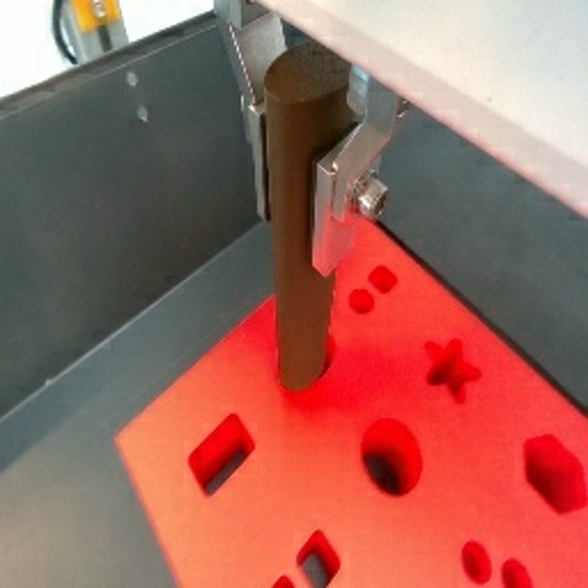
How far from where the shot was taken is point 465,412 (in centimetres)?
22.6

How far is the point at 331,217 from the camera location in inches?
4.96

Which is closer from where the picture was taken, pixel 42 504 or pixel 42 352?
pixel 42 504

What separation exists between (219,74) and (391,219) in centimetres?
19.4

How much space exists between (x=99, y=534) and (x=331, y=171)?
23.7 centimetres

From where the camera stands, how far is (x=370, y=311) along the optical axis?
0.273m

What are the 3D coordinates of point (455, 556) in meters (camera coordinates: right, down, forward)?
(0.089, 0.104, 0.187)

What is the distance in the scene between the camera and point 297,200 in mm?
131

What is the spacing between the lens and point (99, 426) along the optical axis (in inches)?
10.66

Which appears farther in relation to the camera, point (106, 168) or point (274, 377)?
point (106, 168)

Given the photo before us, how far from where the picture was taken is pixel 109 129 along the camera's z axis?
260 mm

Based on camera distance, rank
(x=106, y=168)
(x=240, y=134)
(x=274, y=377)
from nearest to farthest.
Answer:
(x=274, y=377)
(x=106, y=168)
(x=240, y=134)

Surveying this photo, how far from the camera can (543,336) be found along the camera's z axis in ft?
0.951

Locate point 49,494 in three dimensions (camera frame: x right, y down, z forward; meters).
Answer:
(-0.165, 0.105, 0.247)

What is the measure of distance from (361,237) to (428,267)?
0.291 feet

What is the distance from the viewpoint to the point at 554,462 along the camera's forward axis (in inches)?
8.68

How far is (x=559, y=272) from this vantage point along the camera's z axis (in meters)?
0.284

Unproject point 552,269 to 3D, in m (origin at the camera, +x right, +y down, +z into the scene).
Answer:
(0.215, -0.015, 0.287)

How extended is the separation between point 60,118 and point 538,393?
1.134 ft

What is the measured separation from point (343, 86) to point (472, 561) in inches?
7.76

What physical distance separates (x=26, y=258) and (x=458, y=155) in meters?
0.359

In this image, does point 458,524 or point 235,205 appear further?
point 235,205

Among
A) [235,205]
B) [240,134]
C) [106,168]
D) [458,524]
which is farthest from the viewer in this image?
[235,205]
